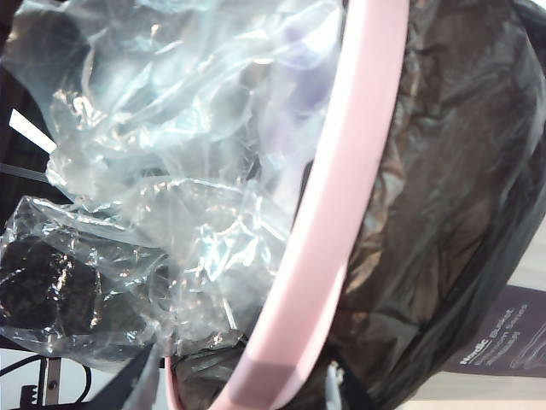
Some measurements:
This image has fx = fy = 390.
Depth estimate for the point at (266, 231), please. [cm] 13.1 cm
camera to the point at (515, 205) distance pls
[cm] 10.8 cm
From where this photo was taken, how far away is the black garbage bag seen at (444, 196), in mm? 98 mm
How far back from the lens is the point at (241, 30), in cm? 11.9 cm
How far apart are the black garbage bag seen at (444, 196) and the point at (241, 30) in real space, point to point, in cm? 7.7 cm
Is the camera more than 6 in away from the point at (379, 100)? no
